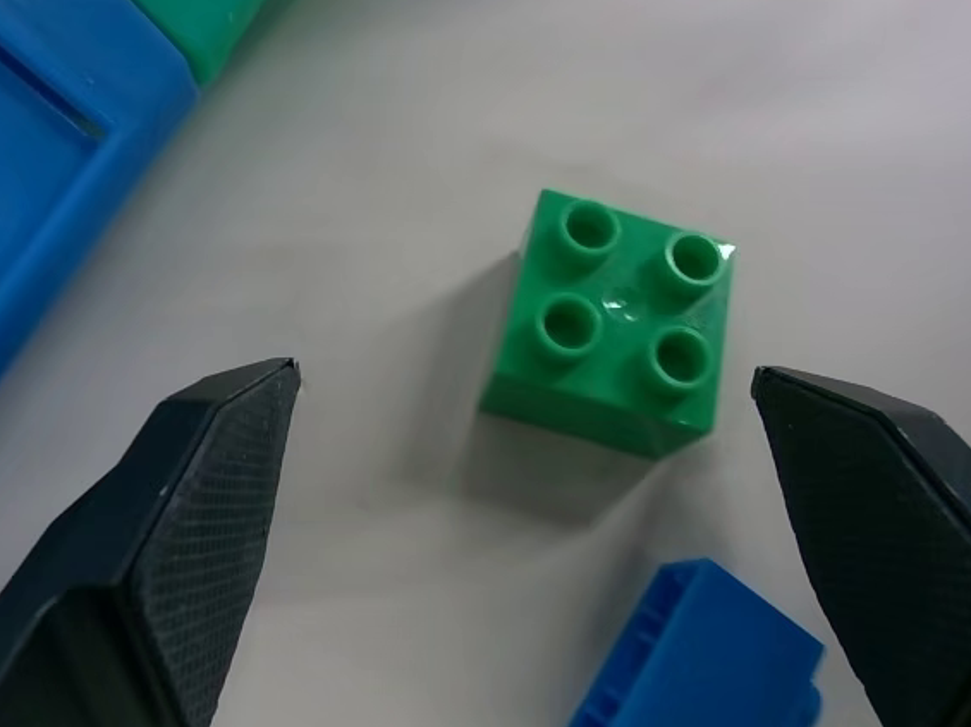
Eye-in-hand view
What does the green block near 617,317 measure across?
Close to 1.3 in.

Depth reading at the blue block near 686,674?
It's 3.6 in away.

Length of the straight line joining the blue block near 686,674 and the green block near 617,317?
Close to 2.0 in.

